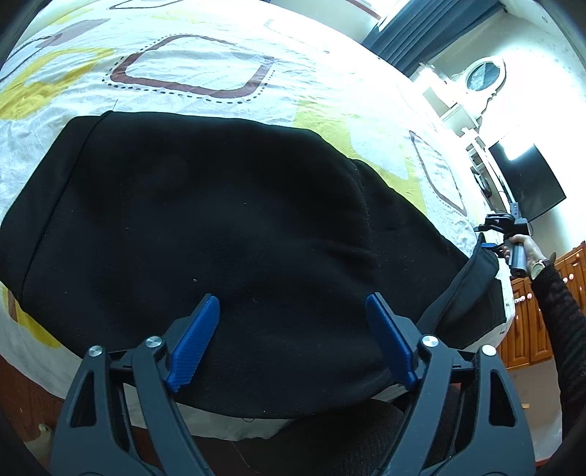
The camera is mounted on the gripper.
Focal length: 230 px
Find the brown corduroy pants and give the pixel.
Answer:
Not visible.
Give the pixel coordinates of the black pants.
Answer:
(220, 238)
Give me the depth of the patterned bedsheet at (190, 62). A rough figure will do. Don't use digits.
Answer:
Twenty-two centimetres.
